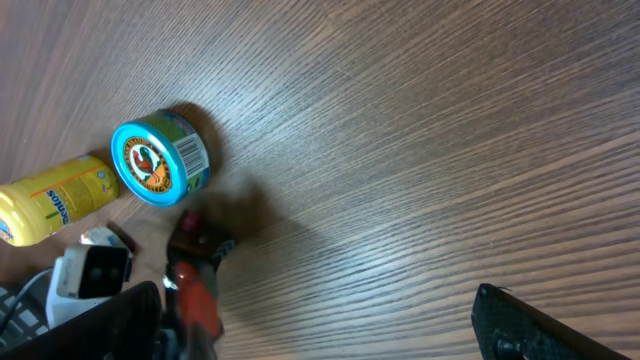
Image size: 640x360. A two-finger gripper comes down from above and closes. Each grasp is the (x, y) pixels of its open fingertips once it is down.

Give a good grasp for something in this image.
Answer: [[141, 105], [198, 200]]

